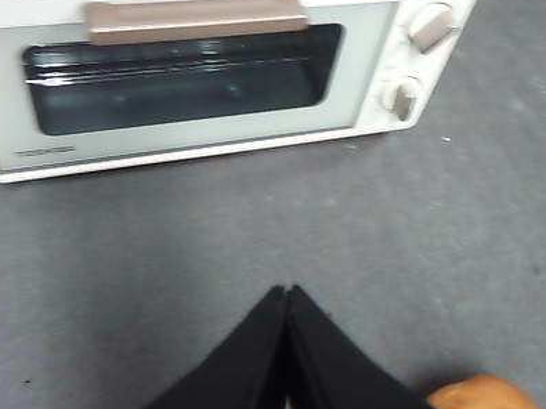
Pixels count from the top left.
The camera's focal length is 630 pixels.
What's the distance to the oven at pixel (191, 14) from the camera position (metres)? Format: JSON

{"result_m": 0.373}

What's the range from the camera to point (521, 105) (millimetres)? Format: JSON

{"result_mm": 654}

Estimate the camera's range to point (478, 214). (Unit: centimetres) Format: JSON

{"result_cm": 56.5}

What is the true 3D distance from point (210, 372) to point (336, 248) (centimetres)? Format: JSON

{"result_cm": 43.4}

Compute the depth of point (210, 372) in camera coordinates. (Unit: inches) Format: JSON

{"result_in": 3.7}

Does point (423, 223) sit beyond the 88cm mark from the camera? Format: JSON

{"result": false}

